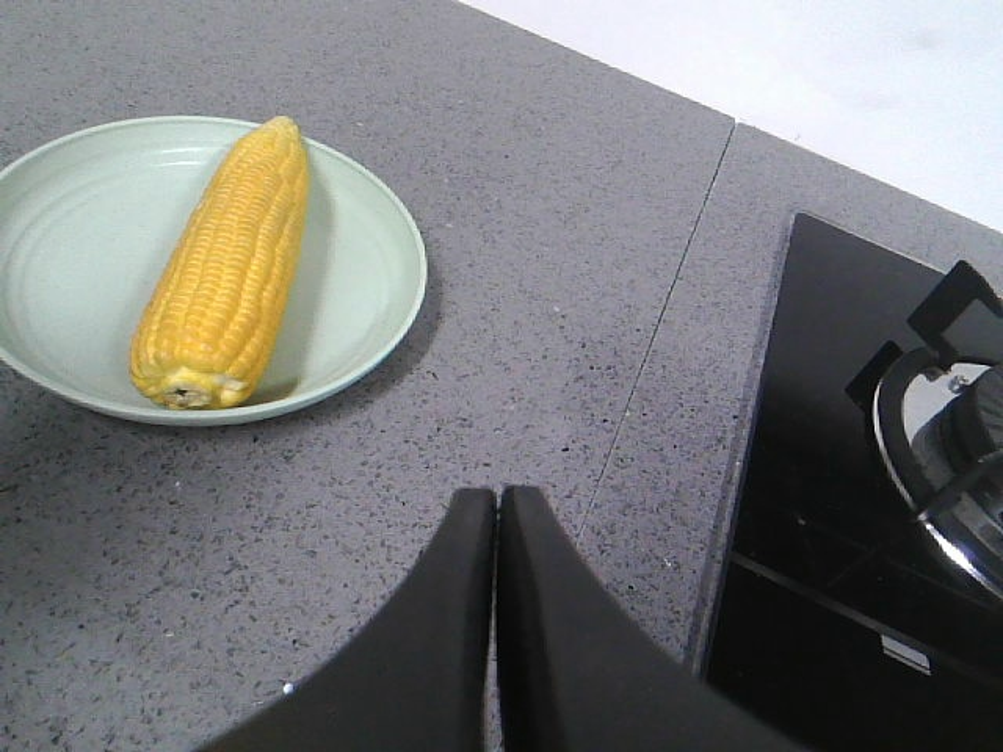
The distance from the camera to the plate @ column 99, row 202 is 0.38m.
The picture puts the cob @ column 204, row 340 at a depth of 0.29m.
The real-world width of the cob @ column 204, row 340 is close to 0.05m.
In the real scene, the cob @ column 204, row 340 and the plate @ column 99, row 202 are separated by 0.14m, point to point.
